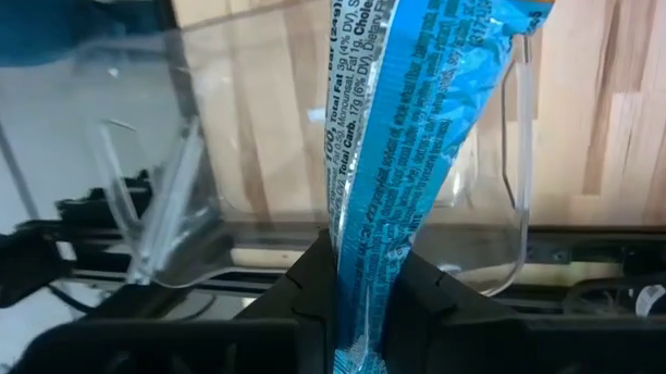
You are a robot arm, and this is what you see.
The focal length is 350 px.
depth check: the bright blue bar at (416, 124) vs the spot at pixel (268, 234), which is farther The spot at pixel (268, 234).
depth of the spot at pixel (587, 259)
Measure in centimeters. 26.9cm.
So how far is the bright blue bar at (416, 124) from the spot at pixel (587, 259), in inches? 11.1in.
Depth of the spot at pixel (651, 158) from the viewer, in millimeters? 246mm.
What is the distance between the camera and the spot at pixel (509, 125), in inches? 10.3in.
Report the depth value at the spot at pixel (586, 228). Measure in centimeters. 27.4cm.
